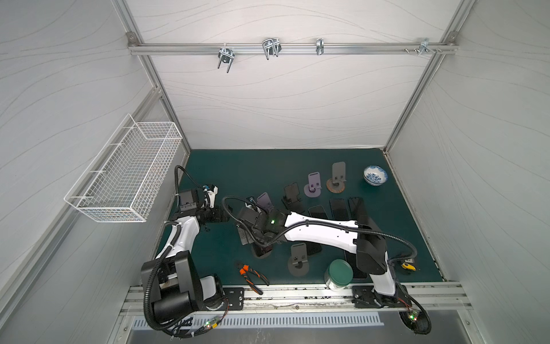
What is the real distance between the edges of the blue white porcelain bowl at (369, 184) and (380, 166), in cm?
11.8
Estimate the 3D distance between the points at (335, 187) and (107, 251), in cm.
94.2
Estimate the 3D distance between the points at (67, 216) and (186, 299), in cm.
39.6
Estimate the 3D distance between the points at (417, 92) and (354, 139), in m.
0.37
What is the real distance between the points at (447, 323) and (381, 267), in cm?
51.9
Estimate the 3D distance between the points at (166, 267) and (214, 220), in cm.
34.4
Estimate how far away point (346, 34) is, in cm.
81.0
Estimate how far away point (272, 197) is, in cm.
94.5
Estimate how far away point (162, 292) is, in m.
0.43
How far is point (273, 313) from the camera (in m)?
0.73
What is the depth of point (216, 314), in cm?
71.6
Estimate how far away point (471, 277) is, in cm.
74.5
